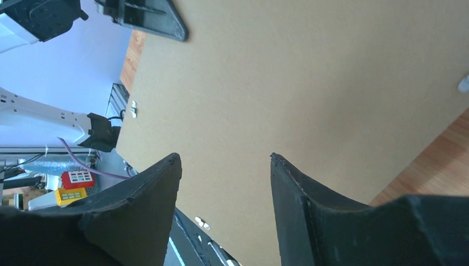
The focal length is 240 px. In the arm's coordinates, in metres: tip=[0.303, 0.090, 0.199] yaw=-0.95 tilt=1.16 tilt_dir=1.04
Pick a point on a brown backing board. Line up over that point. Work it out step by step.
Brown backing board: at (316, 80)
Where the gripper would land: (335, 159)
Offset right in the image ≈ 0.017 m (as if seen from straight overhead; perspective puts the point's pixel left of the landing spot)
Offset up in the image ≈ 0.072 m
Image right, in the arm's axes = (cos(yaw), sin(yaw)) = (cos(-0.95), sin(-0.95)) = (0.582, -0.813)
Image up, in the arm's axes = (-sin(yaw), cos(yaw)) = (0.813, 0.582)
Move = offset right × image right + offset up × image up = 0.017 × (0.582, -0.813) + 0.072 × (0.813, 0.582) = (0.068, 0.028) m
New position = tip + move = (0.303, 0.090) + (0.068, 0.028) = (0.371, 0.118) m
Length of the move = √(0.068² + 0.028²) = 0.074 m
Lined up before the move (within 0.02 m)? 0.074 ≥ 0.02, so no
